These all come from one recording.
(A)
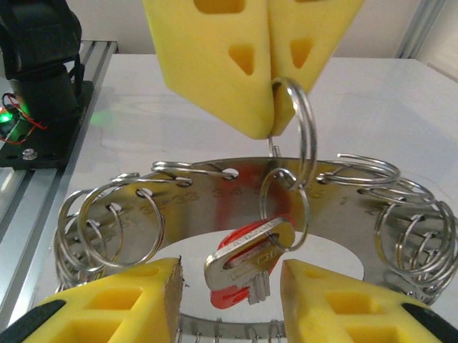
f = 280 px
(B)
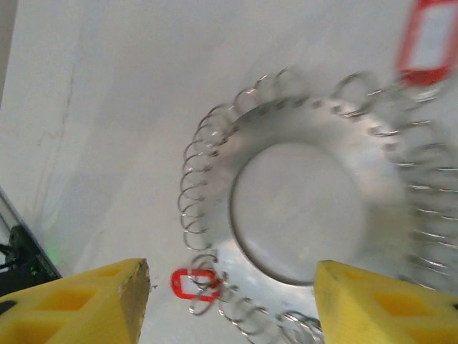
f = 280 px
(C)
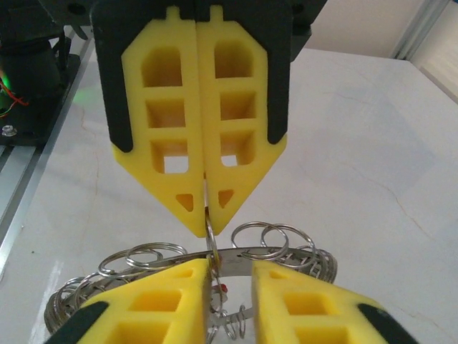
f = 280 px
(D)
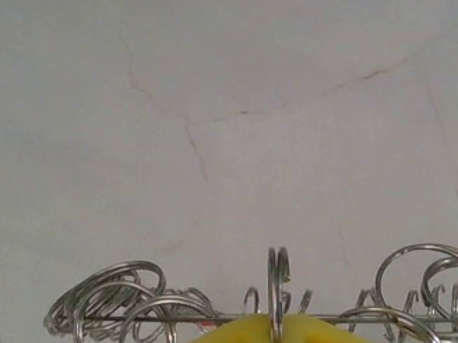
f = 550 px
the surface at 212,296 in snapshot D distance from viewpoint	287 mm
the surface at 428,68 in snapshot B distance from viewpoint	135 mm
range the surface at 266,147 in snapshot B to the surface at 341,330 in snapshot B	124 mm
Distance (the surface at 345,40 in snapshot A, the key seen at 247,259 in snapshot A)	756 mm
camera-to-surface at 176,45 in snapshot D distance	342 mm
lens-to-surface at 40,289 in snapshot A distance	203 mm
